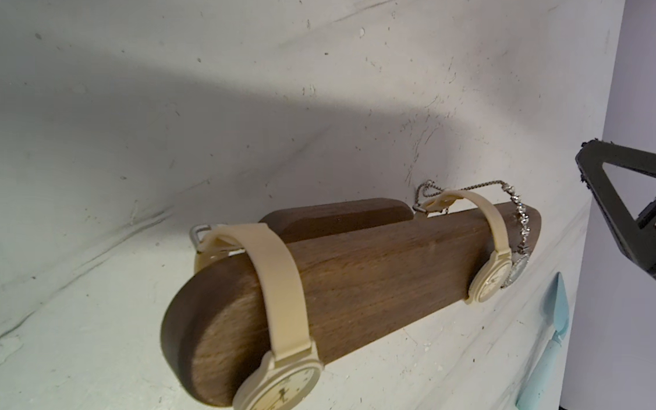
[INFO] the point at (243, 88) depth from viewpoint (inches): 8
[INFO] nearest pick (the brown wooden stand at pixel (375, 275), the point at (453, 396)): brown wooden stand at pixel (375, 275)
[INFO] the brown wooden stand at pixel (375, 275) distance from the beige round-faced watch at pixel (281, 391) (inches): 2
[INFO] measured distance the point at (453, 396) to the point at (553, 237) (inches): 10
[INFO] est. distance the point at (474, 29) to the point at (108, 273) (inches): 13
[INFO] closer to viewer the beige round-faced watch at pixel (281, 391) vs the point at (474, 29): beige round-faced watch at pixel (281, 391)
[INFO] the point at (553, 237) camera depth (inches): 20
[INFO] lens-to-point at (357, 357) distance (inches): 11
